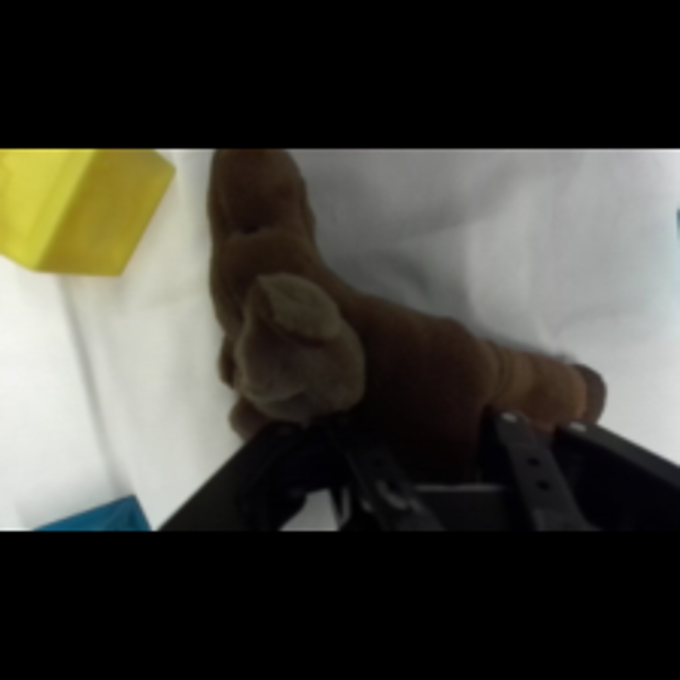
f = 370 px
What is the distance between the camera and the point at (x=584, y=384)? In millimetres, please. 161 millimetres.
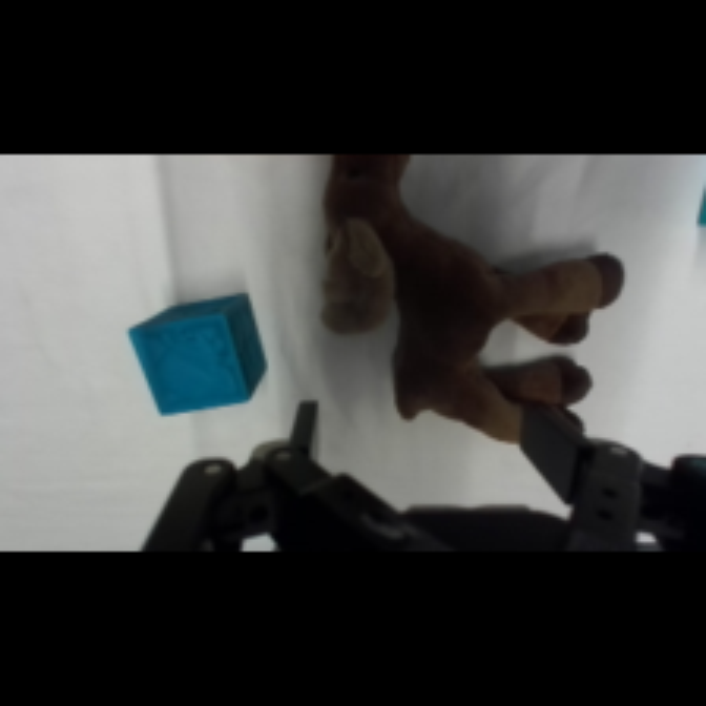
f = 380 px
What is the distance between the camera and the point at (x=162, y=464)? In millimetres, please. 300 millimetres.
